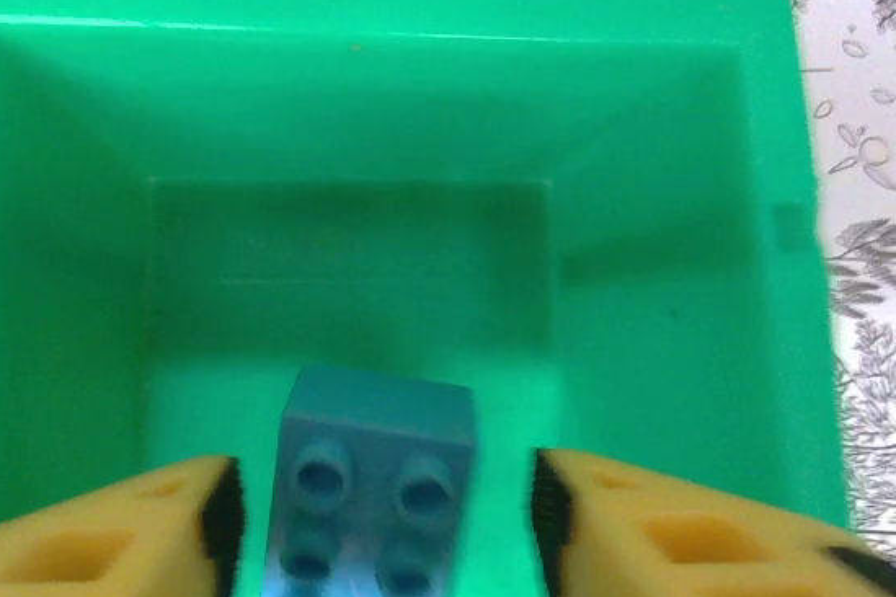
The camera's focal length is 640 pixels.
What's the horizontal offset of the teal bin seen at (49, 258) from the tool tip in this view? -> 0.054 m to the left
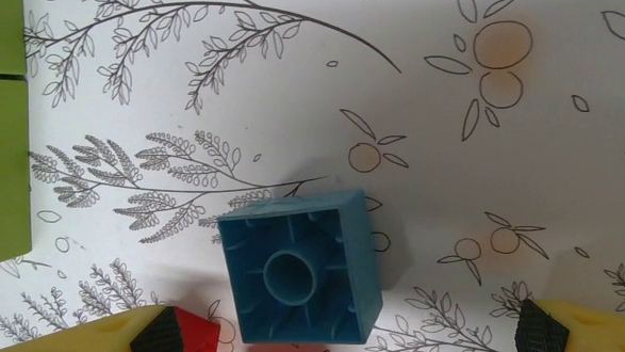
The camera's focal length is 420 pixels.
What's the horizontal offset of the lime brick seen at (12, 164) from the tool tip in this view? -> 0.116 m to the left
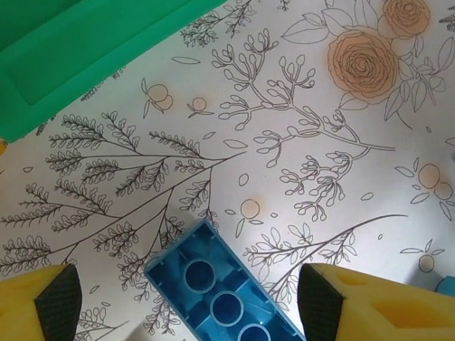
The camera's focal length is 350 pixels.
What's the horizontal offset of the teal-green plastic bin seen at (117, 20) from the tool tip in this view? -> 0.027 m to the left
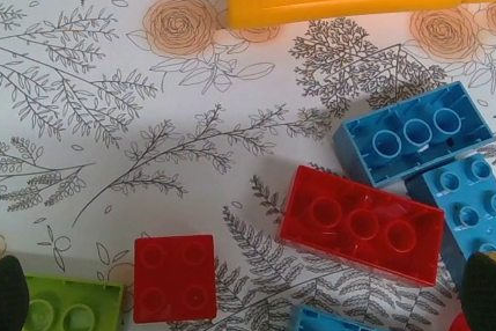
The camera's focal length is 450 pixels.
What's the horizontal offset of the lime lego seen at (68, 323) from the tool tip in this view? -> 0.067 m to the left
